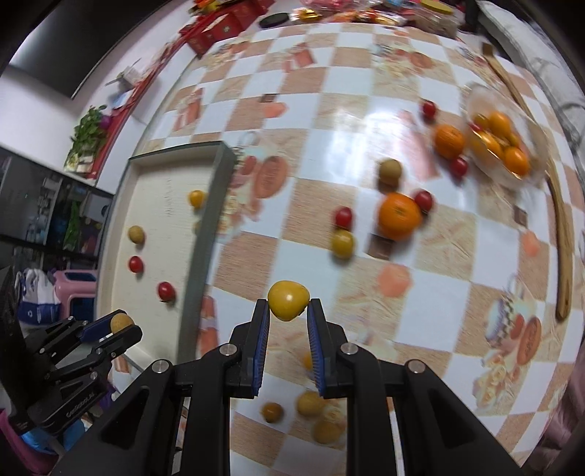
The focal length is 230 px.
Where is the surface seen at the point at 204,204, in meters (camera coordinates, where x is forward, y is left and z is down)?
(0.214, 0.083, -0.046)

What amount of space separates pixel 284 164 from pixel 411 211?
0.461 ft

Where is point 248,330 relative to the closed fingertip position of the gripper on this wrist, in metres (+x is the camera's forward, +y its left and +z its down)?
(-0.033, 0.019, 0.000)

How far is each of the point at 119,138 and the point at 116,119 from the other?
202 millimetres

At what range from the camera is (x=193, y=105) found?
0.313m

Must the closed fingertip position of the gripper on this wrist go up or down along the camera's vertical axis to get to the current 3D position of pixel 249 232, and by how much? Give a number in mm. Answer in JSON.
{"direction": "up", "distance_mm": 55}

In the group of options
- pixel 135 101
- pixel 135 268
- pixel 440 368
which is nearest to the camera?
pixel 440 368

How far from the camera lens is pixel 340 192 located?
208mm

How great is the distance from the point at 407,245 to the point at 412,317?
0.207 ft

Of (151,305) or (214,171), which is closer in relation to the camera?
(214,171)

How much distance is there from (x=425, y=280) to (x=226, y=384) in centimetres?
17.7

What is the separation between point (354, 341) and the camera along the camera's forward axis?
7.11 inches

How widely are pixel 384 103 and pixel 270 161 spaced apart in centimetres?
15.6

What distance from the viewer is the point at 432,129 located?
185 mm

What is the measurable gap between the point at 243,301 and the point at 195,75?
45.7cm

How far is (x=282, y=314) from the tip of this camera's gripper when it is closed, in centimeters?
1.4

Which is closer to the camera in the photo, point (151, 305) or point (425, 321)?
point (425, 321)

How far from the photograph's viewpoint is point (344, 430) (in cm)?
16.4

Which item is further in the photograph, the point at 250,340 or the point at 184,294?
the point at 184,294

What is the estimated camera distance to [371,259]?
0.619 feet

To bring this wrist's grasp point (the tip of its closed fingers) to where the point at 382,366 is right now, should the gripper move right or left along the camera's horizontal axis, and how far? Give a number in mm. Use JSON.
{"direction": "right", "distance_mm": 35}

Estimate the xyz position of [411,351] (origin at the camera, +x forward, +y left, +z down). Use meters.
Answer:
(0.162, -0.109, 0.089)

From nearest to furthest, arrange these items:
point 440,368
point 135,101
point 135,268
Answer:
point 440,368
point 135,268
point 135,101

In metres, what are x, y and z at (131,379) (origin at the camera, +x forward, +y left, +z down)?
(0.254, 0.253, 0.210)

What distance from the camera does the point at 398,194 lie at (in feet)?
0.539

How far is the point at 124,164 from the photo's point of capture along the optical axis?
1.178 metres

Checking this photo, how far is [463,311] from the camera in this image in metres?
0.151
